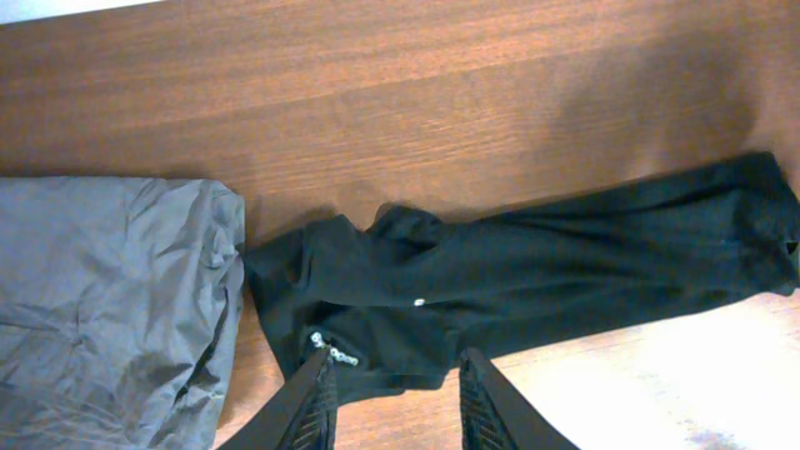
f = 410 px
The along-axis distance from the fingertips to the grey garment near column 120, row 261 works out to 26.5 cm.
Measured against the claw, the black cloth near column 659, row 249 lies right.
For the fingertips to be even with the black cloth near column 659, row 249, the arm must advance 30.9 cm.
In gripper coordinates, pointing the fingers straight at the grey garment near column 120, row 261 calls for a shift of 27.3 cm left and 13.1 cm down.
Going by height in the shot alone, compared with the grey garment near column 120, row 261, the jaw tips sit lower.
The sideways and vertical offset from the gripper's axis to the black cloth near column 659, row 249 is 27.9 cm right and 14.1 cm down.
